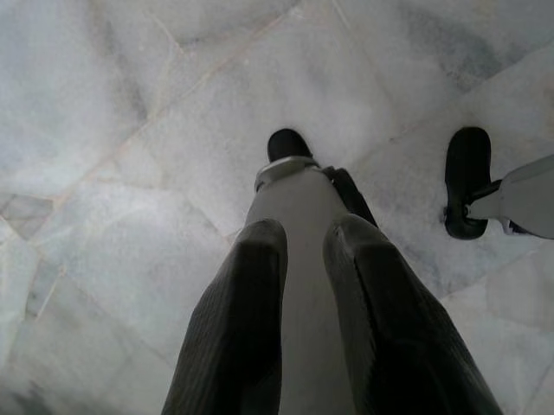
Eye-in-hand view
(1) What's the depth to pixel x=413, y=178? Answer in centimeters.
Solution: 61.7 cm
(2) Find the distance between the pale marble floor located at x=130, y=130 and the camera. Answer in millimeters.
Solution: 609 mm
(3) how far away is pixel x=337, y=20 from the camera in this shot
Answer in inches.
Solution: 22.0 in
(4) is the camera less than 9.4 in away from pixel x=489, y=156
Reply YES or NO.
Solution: NO
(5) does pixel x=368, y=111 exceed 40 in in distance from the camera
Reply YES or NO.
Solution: NO
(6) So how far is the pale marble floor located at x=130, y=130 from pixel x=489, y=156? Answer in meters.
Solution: 0.616 m
